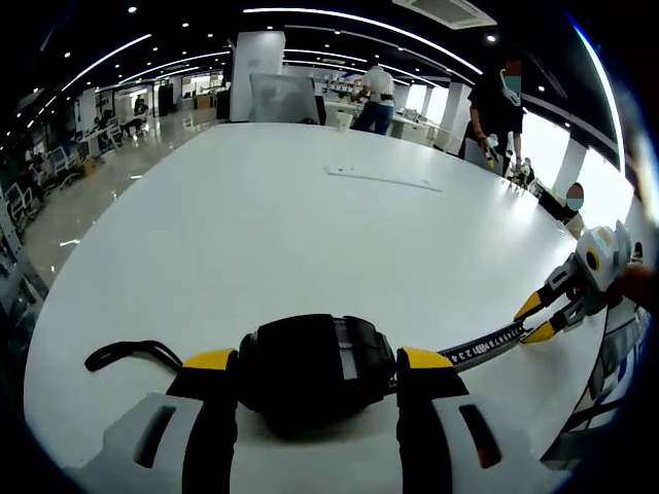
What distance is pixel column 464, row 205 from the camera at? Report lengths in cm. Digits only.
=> 46.4
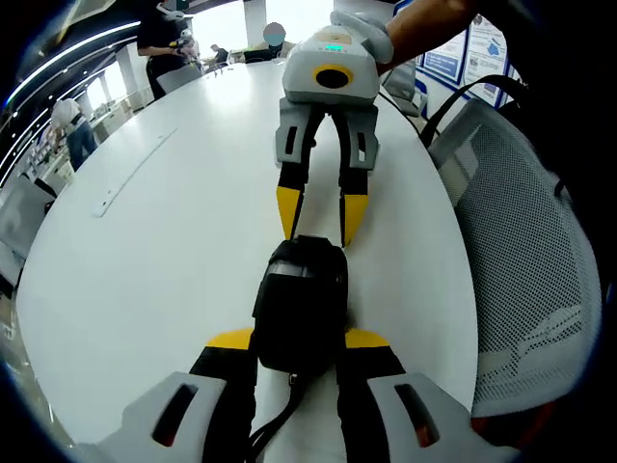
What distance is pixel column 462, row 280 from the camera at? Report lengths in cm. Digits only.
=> 18.3
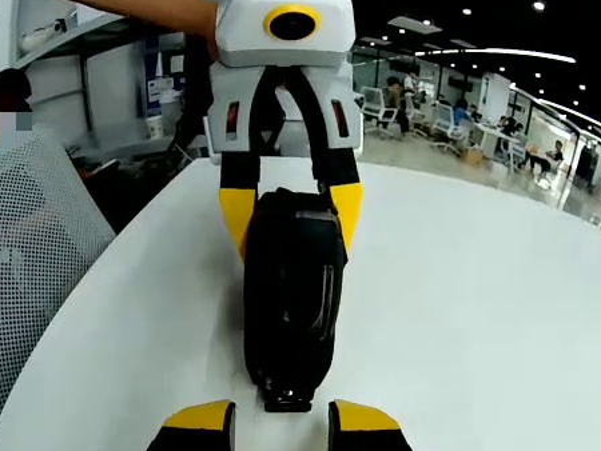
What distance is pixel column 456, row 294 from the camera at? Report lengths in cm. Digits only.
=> 20.5
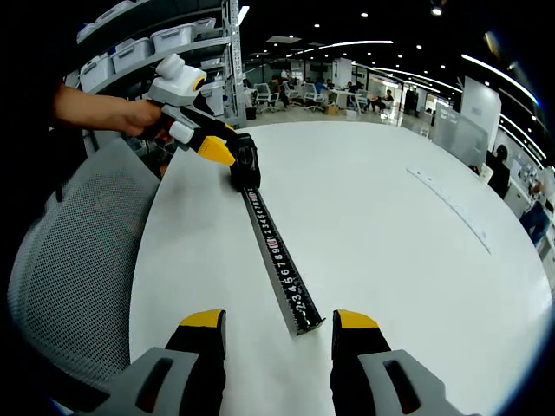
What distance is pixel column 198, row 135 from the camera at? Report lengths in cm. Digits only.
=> 18.4
